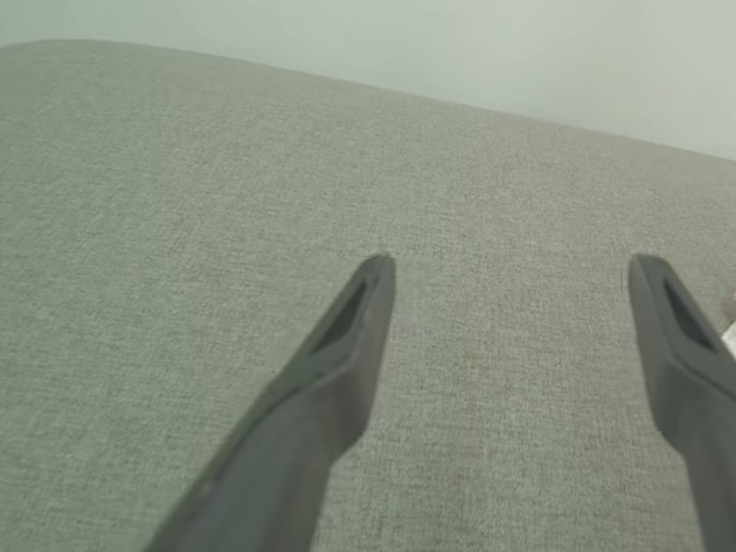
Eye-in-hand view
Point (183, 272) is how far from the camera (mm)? The camera is 255 millimeters from point (183, 272).
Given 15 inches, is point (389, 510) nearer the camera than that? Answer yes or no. yes
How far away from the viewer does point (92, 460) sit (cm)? About 20.1 centimeters from the camera.
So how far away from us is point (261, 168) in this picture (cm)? 31.4 centimeters from the camera.
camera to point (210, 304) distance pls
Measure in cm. The depth is 24.4 centimeters.
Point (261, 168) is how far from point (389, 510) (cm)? Around 18.7 centimeters, point to point.
